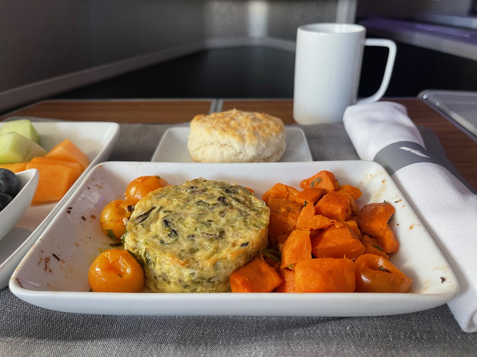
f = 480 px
How far is the white ceramic mug at (332, 71) from the biscuit at (236, 137)?
(a) 7 cm
(b) 13 cm
Answer: (b) 13 cm
What's the camera's distance to the orange cherry tomato at (379, 275)?
(a) 23 cm
(b) 16 cm
(c) 11 cm
Answer: (a) 23 cm
For this image, determine the depth of the spot at (318, 273).
(a) 8 cm
(b) 39 cm
(c) 13 cm
(d) 23 cm
Answer: (d) 23 cm
From the camera's point of view, how much farther is the biscuit at (236, 137) than the egg patty at (196, 234)?
(a) 6 cm
(b) 2 cm
(c) 3 cm
(d) 11 cm
Answer: (d) 11 cm
In this picture, how far from the camera is the white ceramic mug?
(a) 23 cm
(b) 44 cm
Answer: (b) 44 cm
For this image, is the roasted sweet potato chunk at (325, 275) less than 40 cm away from the camera?
(a) Yes
(b) No
Answer: (a) Yes
What's the z-distance of the spot at (138, 286) from the camera?
(a) 25 cm
(b) 14 cm
Answer: (a) 25 cm
Camera distance of the spot at (345, 44)?
(a) 60 cm
(b) 121 cm
(c) 85 cm
(d) 42 cm
Answer: (d) 42 cm
